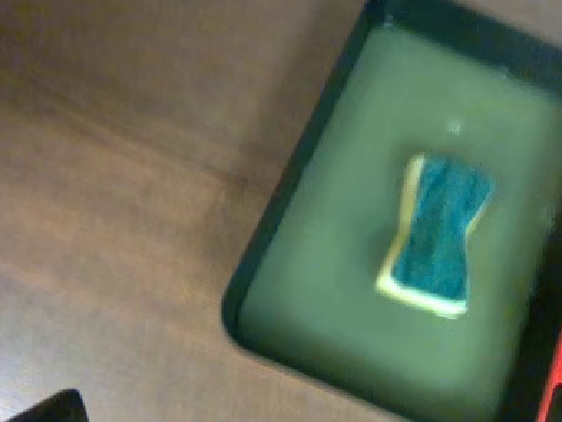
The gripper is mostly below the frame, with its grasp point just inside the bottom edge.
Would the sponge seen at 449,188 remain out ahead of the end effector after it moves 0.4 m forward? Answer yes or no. No
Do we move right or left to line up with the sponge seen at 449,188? Right
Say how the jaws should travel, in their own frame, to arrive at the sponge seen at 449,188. Right: 0.080 m; down: 0.023 m; forward: 0.207 m
